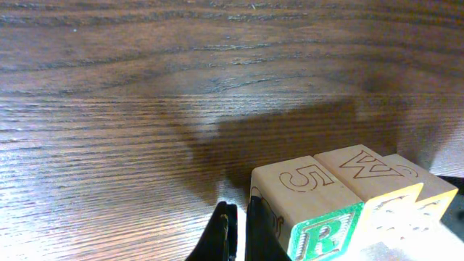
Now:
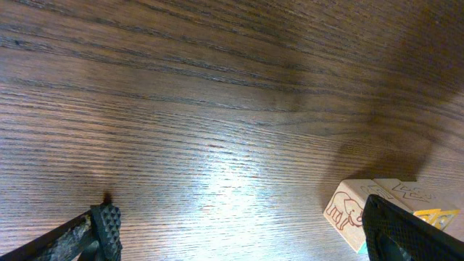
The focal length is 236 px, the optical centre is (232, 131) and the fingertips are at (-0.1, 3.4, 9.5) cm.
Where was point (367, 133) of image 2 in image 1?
[301, 76]
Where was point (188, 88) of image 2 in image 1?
out of view
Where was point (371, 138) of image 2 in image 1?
[311, 82]
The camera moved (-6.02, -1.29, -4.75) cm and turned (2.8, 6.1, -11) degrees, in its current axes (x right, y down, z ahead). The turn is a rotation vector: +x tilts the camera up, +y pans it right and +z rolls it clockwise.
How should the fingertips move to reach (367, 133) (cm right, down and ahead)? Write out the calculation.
In image 1: (301, 76)
Lens distortion: small
Without the rotation = (301, 76) rotated by (-2.8, -6.1, 11) degrees = (282, 101)
Shift in x = 282 − 367 = -85 px
Pixels from centre = 282 − 232 = 50 px
Depth = (focal length × move right − pixels from centre × move ahead) ÷ shift = (236 × (-6.02) − 50 × (-4.75)) ÷ (-85) = (-1420.72 − (-237.5)) ÷ (-85) = -1183.22 ÷ (-85) = 13.9 cm
Right of the camera = (x − centre x) × depth ÷ focal length = (367 − 232) × 13.9 ÷ 236 = 8.0 cm
Down from the camera = (y − centre y) × depth ÷ focal length = (133 − 131) × 13.9 ÷ 236 = 0.1 cm
Offset = (right, down, depth) − fingertips = (8.0, 0.1, 13.9) − (-0.1, 3.4, 9.5) = (8.1, -3.3, 4.4) cm
Between the fingers? no
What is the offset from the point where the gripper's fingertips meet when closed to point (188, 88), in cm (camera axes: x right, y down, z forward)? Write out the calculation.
In image 1: out of view, so can't triangulate
Estimated depth ≈ 8.6 cm
Right of the camera = (x − centre x) × depth ÷ focal length = (188 − 232) × 8.6 ÷ 236 = -1.6 cm
Down from the camera = (y − centre y) × depth ÷ focal length = (88 − 131) × 8.6 ÷ 236 = -1.6 cm
Offset = (right, down, depth) − fingertips = (-1.6, -1.6, 8.6) − (-0.1, 3.4, 9.5) = (-1.5, -5.0, -0.9) cm
Between the fingers? no
